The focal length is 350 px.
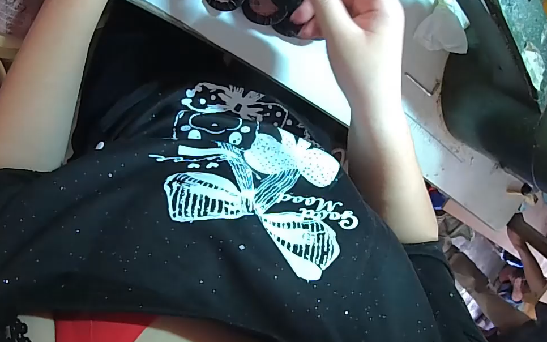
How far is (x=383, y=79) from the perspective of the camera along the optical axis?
0.793 feet

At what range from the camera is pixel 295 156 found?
293mm

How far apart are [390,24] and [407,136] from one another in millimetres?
104

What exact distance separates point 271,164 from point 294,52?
0.534ft

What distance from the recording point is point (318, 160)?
292mm

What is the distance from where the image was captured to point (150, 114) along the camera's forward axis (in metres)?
0.31

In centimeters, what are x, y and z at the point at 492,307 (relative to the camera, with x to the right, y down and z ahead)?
(101.0, 62.9, 127.5)

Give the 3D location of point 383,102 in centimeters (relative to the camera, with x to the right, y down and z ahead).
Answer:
(8.3, -5.2, 25.2)

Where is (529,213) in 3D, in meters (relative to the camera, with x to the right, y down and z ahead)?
(0.997, 0.167, 1.077)

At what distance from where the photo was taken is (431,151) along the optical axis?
521 mm

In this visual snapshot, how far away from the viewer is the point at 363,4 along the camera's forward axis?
0.23m

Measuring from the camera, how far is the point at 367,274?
8.62 inches

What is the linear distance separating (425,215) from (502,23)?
8.42 inches

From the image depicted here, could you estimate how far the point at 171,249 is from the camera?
178 millimetres

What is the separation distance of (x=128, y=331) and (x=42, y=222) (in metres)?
0.08

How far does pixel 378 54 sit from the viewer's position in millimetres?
229

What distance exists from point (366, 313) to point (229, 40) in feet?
1.00

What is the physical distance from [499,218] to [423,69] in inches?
18.52
